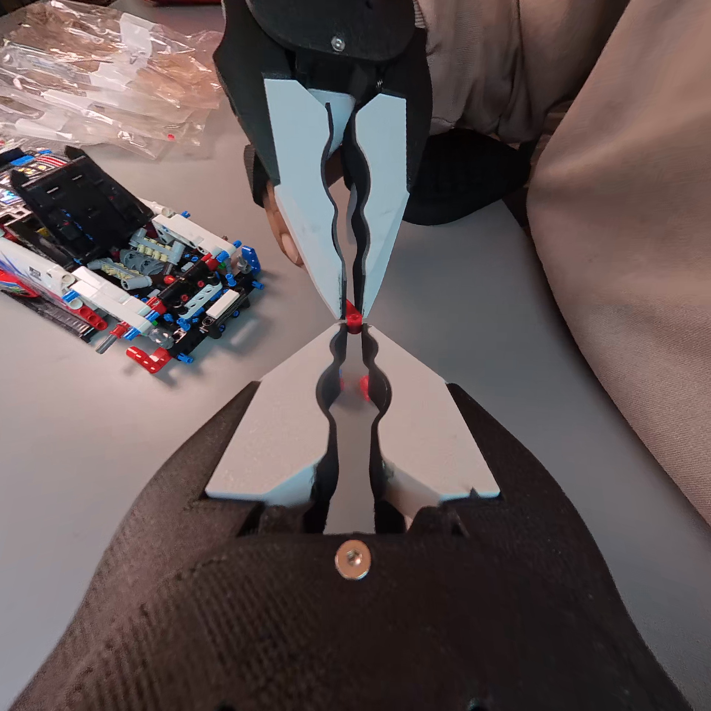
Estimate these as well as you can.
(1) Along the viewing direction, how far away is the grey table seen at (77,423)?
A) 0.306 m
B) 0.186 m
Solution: B) 0.186 m
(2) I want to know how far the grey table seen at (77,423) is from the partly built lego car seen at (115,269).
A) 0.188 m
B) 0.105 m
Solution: B) 0.105 m
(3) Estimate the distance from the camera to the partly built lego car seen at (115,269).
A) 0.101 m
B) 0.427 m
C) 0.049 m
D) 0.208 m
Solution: D) 0.208 m
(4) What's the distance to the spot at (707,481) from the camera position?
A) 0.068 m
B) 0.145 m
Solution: B) 0.145 m
